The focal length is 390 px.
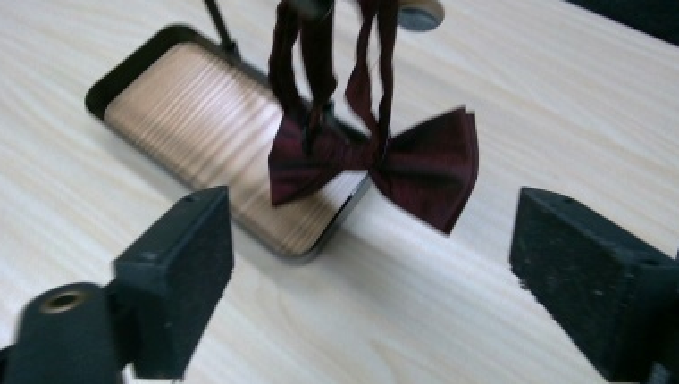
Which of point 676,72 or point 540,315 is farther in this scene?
point 676,72

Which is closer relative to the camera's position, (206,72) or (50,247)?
(50,247)

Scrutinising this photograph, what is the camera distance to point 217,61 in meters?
0.310

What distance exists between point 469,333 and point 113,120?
0.292m

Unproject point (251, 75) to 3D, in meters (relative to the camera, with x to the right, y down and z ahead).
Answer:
(-0.069, -0.091, 0.300)

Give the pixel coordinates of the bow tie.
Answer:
(424, 163)

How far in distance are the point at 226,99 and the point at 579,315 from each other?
277mm

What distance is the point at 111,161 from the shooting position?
28.6 centimetres

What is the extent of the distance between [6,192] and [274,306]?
0.705 ft

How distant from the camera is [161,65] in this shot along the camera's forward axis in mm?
308

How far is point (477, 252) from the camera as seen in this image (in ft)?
0.855

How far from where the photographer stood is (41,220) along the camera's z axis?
0.269 meters

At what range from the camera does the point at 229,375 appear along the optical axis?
23.2 cm

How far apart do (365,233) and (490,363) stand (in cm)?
10.9

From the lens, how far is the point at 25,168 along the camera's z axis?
285 mm

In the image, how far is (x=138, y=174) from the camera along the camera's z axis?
282 millimetres

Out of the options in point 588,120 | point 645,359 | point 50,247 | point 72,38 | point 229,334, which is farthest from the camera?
point 72,38

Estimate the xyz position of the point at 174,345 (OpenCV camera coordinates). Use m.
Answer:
(-0.028, 0.026, 0.066)
